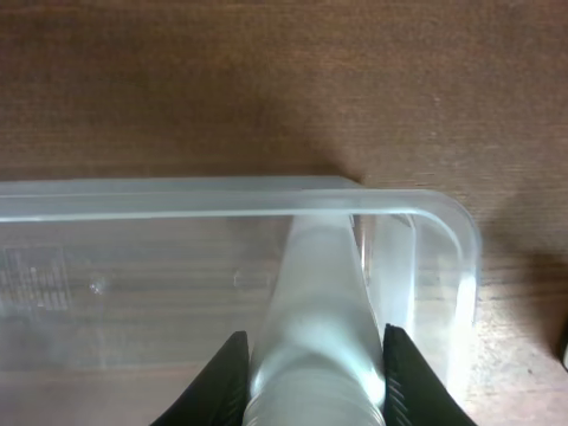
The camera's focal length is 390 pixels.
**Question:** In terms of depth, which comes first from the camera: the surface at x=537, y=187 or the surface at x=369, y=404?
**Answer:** the surface at x=369, y=404

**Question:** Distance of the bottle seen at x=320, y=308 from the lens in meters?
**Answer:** 0.090 m

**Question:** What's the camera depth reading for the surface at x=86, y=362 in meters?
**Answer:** 0.232 m

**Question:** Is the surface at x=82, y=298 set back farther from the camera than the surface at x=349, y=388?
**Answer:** yes

